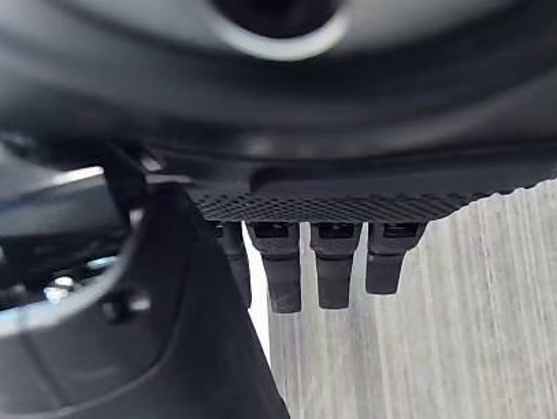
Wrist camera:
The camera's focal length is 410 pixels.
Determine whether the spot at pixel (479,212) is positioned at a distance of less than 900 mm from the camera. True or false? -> True.
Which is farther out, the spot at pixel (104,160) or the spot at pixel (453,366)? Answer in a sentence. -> Measured from the camera, the farther of the spot at pixel (104,160) and the spot at pixel (453,366) is the spot at pixel (453,366).
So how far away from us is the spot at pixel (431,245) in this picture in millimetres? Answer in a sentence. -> In this image, the depth of the spot at pixel (431,245) is roughly 732 mm.
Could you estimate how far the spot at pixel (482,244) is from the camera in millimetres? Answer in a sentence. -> The camera depth at the spot at pixel (482,244) is 661 mm.
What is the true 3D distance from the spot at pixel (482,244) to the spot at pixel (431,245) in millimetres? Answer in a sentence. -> From the spot at pixel (482,244) to the spot at pixel (431,245) it is 94 mm.
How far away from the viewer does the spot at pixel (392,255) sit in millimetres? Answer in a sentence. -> The spot at pixel (392,255) has a depth from the camera of 154 mm.
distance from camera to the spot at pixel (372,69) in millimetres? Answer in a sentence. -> From where the picture was taken, the spot at pixel (372,69) is about 51 mm away.
